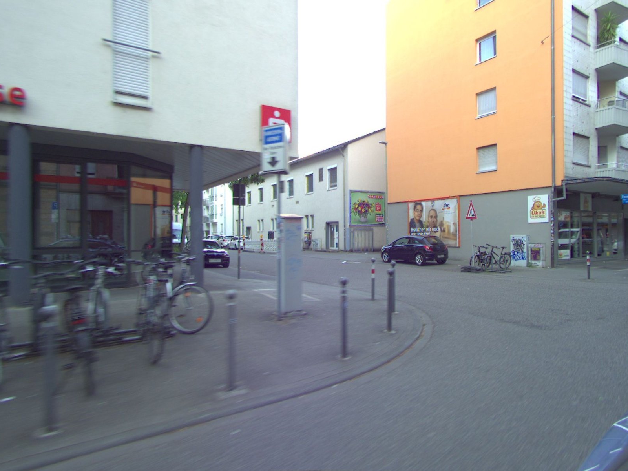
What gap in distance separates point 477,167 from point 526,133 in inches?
113

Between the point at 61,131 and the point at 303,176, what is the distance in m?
31.1

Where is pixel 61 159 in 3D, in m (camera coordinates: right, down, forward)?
(-5.67, -1.65, 8.73)

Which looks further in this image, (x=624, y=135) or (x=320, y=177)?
(x=320, y=177)

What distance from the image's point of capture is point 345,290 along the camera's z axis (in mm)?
10394

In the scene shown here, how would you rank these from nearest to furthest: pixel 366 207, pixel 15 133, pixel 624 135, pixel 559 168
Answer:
pixel 15 133 < pixel 559 168 < pixel 624 135 < pixel 366 207

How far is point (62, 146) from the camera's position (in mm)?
8699

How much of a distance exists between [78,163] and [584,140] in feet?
65.7

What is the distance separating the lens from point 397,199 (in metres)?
25.2

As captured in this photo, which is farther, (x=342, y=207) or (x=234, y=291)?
(x=342, y=207)

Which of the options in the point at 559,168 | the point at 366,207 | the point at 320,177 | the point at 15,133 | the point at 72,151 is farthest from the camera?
the point at 320,177

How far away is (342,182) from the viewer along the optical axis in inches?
1272

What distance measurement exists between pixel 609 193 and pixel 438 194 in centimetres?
804

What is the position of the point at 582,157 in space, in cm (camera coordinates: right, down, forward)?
(1225, -342, 1775)

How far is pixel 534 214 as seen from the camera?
17.9 m

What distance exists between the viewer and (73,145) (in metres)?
8.70

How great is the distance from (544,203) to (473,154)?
444 centimetres

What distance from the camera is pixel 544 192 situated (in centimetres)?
1754

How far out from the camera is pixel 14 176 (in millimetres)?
6896

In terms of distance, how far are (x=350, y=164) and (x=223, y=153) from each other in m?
22.8

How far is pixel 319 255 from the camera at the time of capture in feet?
92.2

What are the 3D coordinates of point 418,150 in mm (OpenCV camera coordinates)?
(6364, -4973, 23701)

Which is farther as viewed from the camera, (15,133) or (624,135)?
(624,135)
